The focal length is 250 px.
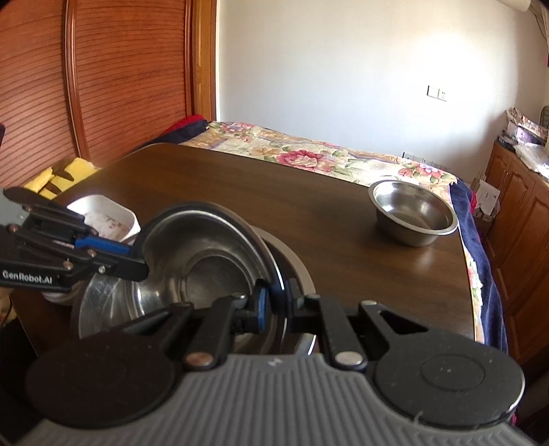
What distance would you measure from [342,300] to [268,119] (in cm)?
221.8

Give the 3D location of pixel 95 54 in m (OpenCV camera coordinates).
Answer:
(-0.726, -0.689, 0.639)

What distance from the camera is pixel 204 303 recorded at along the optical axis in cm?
17.2

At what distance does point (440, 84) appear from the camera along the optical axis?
1406 mm

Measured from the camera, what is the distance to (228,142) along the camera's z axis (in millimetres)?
1262

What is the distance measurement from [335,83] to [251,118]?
0.86 meters

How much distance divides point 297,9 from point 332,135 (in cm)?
117.5

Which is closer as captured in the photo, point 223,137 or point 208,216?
point 208,216

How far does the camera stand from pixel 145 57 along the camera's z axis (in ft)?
2.88

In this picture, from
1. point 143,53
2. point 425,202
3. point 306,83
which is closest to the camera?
point 425,202

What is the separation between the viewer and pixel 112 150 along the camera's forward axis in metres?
0.92

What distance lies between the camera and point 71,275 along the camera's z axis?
115 millimetres

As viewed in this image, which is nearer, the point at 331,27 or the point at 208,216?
the point at 208,216

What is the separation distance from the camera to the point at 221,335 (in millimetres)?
73

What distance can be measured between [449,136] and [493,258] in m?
1.00

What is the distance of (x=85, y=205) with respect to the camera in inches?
11.41

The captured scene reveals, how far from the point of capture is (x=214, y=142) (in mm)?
1214

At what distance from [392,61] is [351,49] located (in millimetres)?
335

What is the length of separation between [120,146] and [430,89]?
2.07 meters

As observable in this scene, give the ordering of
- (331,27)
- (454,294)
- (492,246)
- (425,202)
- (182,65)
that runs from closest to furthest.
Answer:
(454,294), (425,202), (182,65), (492,246), (331,27)

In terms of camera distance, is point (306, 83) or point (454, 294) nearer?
point (454, 294)

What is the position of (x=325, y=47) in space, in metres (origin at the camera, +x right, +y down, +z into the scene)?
(0.387, -1.416, 1.627)

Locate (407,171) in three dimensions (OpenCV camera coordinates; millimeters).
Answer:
(656, -271, 1129)
